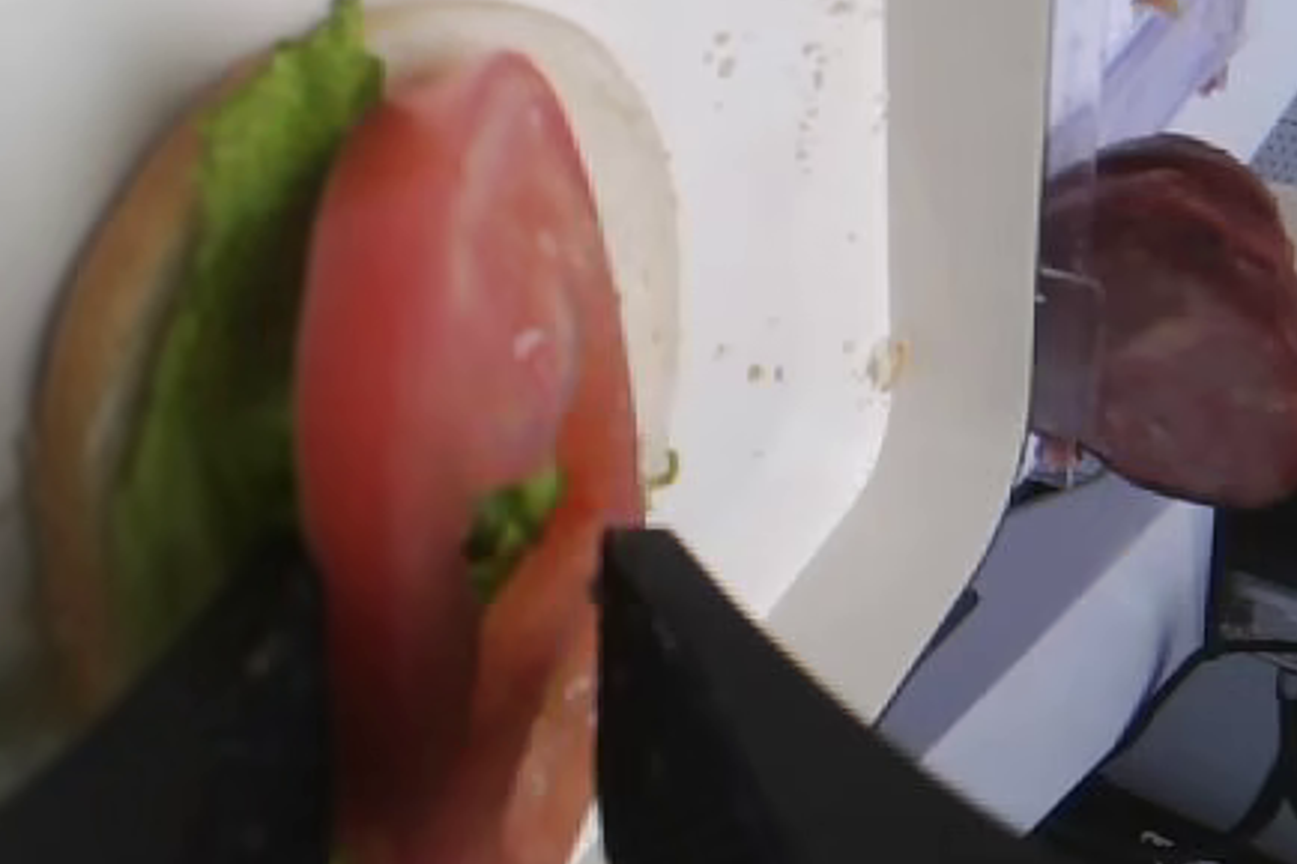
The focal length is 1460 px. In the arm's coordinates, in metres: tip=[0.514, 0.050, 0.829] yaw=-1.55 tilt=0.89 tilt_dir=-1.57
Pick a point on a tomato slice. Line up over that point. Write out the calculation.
Tomato slice: at (464, 351)
Going straight down, the gripper lands at: (475, 632)
Error right in the image ≈ -0.001 m
Error up in the image ≈ 0.026 m
Image right, in the arm's axes = (cos(yaw), sin(yaw)) = (cos(-1.55), sin(-1.55)) = (0.021, -1.000)
Image up, in the arm's axes = (-sin(yaw), cos(yaw)) = (1.000, 0.021)
Move = error right * image right + error up * image up = -0.001 * (0.021, -1.000) + 0.026 * (1.000, 0.021) = (0.026, 0.002) m
New position = tip + move = (0.514, 0.050) + (0.026, 0.002) = (0.540, 0.052) m
Length of the move = sqrt(0.026^2 + 0.002^2) = 0.026 m
Lined up before the move (within 0.02 m)? 0.026 >= 0.02, so no
